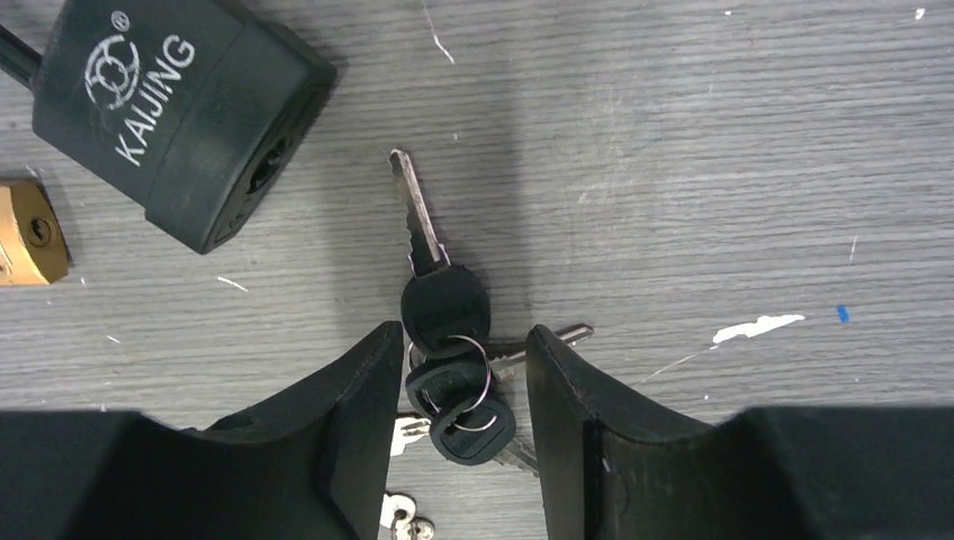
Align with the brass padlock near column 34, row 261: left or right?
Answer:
left
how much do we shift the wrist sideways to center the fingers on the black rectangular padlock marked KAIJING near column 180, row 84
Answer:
left by 5.9 centimetres
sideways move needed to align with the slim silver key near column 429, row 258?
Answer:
left by 0.9 centimetres
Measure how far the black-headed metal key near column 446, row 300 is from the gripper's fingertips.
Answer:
approximately 1.3 centimetres
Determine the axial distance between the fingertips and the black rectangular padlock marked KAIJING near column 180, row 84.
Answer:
approximately 1.6 centimetres
